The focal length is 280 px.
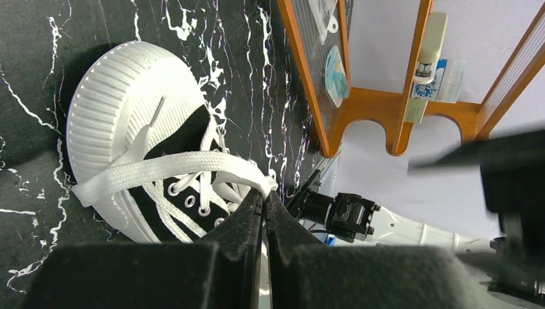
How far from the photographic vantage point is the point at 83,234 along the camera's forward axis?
17.8 centimetres

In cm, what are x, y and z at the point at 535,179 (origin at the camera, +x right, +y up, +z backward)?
(17.9, -1.5, -18.3)

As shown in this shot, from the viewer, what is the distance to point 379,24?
24.34 inches

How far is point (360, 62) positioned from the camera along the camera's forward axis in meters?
0.667

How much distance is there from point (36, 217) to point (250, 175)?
0.124 metres

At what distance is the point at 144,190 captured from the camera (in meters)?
0.164

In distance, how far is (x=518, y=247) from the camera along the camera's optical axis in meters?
0.196

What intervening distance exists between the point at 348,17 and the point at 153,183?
588mm

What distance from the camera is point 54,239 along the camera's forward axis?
16.2 centimetres

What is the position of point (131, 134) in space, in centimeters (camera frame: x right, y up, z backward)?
(-7.3, 1.2, -14.9)

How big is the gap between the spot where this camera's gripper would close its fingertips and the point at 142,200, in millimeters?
75

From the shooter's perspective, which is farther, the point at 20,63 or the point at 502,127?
the point at 502,127

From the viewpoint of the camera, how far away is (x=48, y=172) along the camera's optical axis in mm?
151

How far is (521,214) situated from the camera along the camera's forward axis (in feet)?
0.629

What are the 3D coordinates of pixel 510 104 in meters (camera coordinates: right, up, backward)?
(0.352, 0.076, -0.397)

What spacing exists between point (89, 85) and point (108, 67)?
0.013 m

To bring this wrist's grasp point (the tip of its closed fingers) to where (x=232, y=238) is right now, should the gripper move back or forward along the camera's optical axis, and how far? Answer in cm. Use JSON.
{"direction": "back", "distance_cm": 7.1}

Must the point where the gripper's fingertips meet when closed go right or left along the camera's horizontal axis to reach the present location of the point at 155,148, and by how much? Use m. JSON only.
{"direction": "left", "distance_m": 0.063}

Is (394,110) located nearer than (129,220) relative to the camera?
No

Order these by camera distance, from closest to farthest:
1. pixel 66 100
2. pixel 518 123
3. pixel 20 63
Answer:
pixel 20 63 < pixel 66 100 < pixel 518 123

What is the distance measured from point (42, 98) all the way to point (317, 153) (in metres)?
0.542

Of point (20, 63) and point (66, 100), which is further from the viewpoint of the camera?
point (66, 100)

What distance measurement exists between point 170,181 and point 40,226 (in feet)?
0.241

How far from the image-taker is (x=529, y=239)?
0.629 ft

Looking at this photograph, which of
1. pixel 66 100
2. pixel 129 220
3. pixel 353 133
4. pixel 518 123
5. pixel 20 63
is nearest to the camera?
pixel 20 63

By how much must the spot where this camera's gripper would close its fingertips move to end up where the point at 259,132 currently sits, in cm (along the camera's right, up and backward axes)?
(-0.7, 5.0, -21.3)

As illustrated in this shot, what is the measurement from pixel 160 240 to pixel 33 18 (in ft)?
0.460
